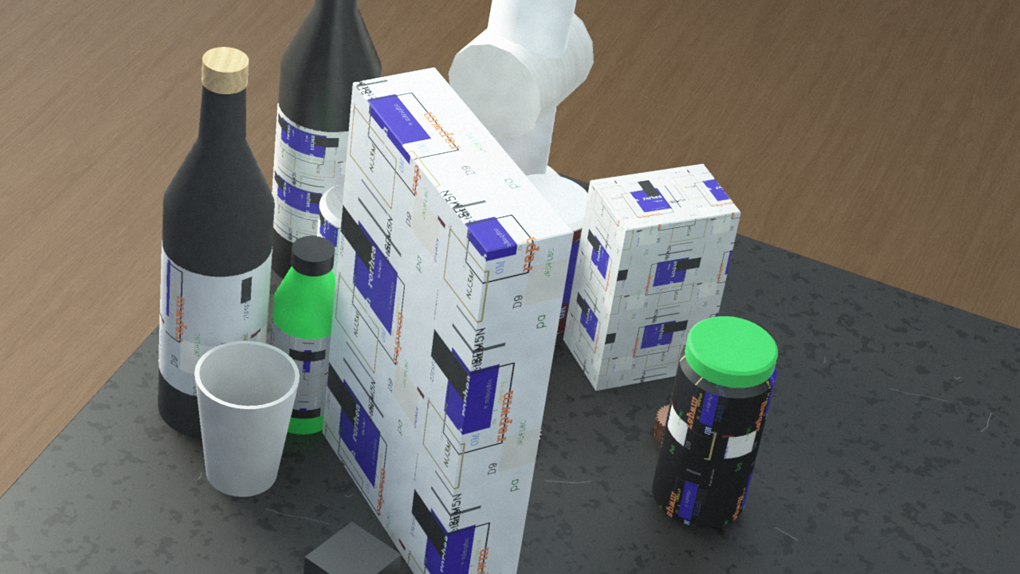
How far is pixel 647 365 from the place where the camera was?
1.717 metres

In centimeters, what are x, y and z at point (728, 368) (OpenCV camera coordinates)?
(14.8, 5.5, 151.7)

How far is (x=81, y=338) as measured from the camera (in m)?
2.651

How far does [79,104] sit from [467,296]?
1771 mm

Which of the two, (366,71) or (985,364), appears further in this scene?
(985,364)

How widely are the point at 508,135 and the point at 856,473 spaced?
37.6 cm

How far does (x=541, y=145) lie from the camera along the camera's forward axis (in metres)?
1.799

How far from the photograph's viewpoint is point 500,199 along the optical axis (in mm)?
1368

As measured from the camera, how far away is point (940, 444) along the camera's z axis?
171.1 cm

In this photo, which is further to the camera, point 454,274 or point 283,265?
point 283,265

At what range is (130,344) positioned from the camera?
8.702ft

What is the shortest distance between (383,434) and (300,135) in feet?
0.895

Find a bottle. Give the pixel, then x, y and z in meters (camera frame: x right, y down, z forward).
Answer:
(213,242), at (-0.200, -0.030, 1.510)

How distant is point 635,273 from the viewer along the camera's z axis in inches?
64.91

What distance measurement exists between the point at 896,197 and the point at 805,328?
4.334 feet

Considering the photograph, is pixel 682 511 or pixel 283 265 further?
pixel 283 265

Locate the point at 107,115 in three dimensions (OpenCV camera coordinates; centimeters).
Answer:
(-54.2, -23.0, 301.4)

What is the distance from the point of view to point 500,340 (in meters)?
1.379
